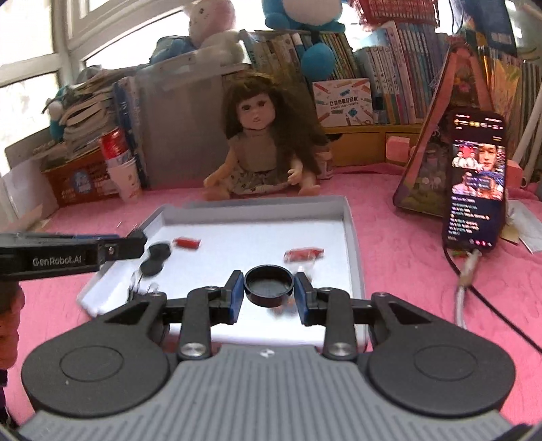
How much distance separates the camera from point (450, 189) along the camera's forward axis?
9.59 inches

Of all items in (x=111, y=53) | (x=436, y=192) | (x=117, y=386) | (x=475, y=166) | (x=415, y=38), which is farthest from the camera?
(x=111, y=53)

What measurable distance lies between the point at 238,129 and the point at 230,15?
0.329 meters

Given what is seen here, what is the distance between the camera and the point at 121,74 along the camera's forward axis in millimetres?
477

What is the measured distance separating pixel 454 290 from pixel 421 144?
0.622ft

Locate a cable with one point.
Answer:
(467, 271)

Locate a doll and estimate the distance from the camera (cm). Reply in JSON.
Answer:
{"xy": [261, 146], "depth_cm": 44.0}

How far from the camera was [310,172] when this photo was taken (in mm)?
439

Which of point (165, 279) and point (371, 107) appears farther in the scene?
point (371, 107)

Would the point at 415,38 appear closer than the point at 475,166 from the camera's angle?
No

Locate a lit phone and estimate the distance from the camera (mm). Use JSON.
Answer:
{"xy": [476, 183], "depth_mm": 220}

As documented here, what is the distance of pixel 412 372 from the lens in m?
0.043

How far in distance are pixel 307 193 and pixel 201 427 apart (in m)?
0.392

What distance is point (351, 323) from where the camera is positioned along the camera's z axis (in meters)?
0.070

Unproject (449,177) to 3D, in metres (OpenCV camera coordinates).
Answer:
(0.214, -0.047, 0.242)

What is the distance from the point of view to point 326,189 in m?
0.449

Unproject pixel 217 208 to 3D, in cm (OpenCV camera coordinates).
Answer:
(-7.9, -1.3, 38.3)

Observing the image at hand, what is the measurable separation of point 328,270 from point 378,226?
0.113 metres

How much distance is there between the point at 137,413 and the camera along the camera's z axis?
0.106 feet

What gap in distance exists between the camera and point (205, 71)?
47.3 centimetres
